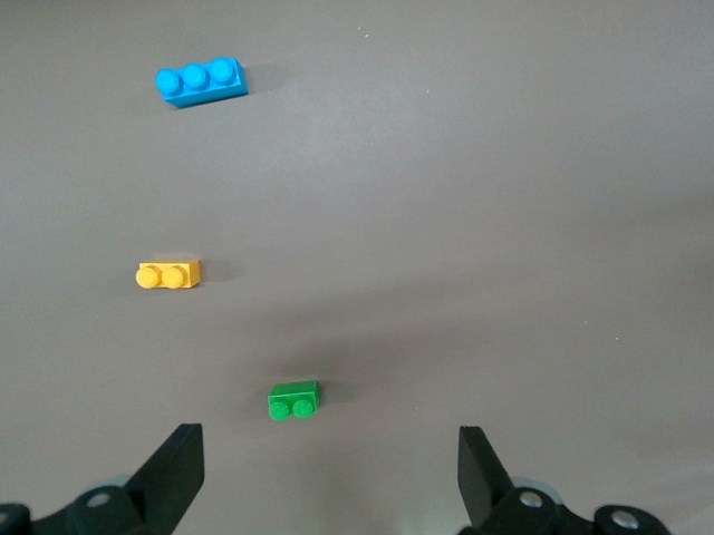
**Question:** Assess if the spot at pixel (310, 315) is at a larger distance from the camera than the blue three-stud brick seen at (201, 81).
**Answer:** Yep

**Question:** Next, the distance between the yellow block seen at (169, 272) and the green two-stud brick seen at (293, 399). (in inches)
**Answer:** 8.9 inches

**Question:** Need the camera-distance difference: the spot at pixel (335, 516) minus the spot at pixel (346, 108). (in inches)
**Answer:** 4.0 inches

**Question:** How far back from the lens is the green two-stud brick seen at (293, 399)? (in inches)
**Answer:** 22.4 inches

